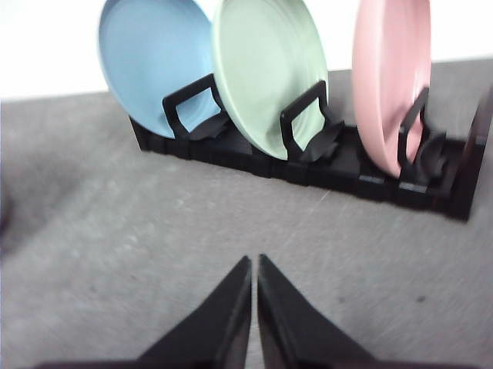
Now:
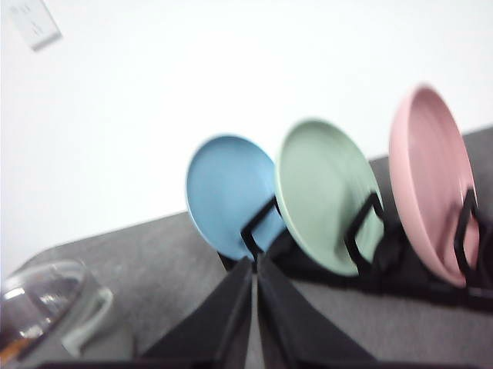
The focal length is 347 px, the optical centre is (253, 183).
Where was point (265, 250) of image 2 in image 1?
[189, 131]
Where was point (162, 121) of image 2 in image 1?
out of view
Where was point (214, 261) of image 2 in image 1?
[128, 139]
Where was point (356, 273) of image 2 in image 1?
[285, 159]
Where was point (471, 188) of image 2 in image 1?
[426, 85]
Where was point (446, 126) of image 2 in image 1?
[419, 9]
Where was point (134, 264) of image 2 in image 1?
[31, 133]
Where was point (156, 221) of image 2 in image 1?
[69, 96]
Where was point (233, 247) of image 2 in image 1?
[151, 119]
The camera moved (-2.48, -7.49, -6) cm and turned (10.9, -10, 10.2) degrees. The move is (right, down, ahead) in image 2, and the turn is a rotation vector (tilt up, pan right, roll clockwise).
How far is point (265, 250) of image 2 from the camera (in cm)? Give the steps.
In image 1: (189, 131)
Lens distortion: small
Without the rotation = (189, 131) rotated by (-10.9, 10, -10.2) degrees = (248, 204)
Parallax in y = 204 - 250 = -46 px
Pixels from centre = 204 - 183 = 21 px
Depth = (focal length * move down - pixels from centre * move ahead) / parallax = (347 * (-7.49) - 21 * (-6)) / (-46) = (-2599.03 - (-126)) / (-46) = -2473.03 / (-46) = 53.8 cm
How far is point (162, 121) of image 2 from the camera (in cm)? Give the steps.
In image 1: out of view, so can't triangulate
Depth ~ 81.0 cm
